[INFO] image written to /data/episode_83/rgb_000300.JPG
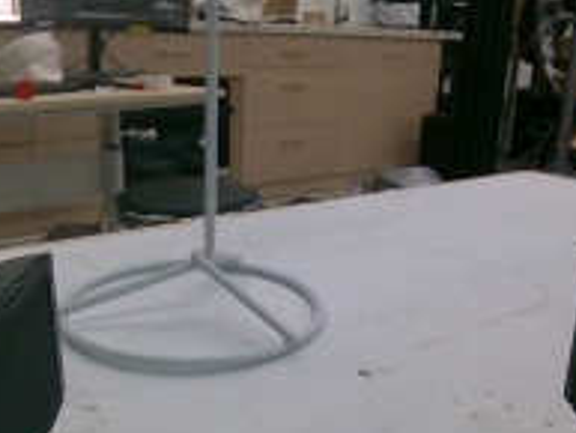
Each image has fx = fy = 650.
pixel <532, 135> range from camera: 372.2 centimetres
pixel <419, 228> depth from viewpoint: 50.5 centimetres
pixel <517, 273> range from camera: 41.6 centimetres
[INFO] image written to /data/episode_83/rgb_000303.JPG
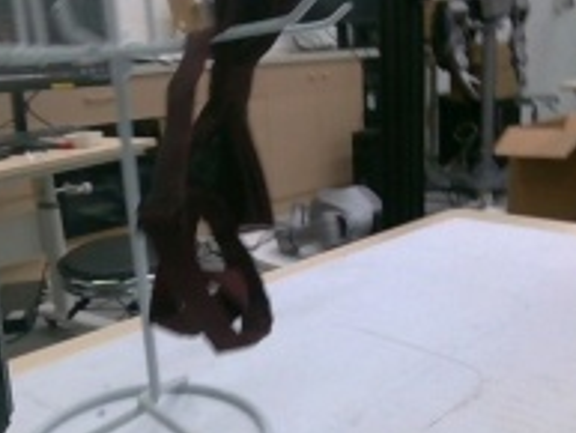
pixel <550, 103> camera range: 400.6 centimetres
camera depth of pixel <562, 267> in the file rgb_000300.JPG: 42.8 centimetres
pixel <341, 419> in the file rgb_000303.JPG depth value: 35.9 centimetres
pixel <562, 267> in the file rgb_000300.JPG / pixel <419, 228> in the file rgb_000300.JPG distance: 11.1 centimetres
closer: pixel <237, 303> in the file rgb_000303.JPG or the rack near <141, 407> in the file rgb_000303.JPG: Pixel <237, 303> in the file rgb_000303.JPG
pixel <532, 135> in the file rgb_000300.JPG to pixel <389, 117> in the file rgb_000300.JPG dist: 83.0 centimetres
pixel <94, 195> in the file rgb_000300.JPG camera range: 211.4 centimetres
